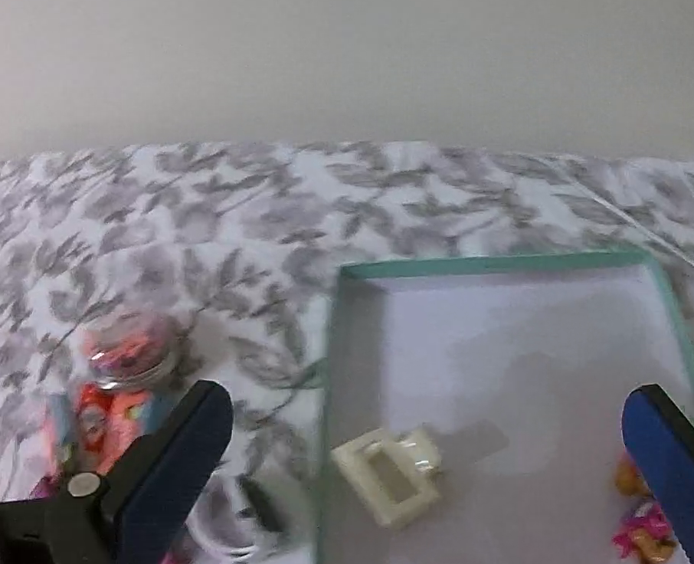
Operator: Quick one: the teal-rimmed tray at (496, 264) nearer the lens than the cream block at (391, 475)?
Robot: no
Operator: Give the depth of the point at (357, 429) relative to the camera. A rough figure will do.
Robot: 27 centimetres
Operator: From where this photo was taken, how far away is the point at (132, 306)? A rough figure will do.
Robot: 36 centimetres
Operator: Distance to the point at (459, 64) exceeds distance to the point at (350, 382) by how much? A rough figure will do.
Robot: 9 centimetres
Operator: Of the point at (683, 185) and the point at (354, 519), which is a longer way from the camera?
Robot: the point at (683, 185)
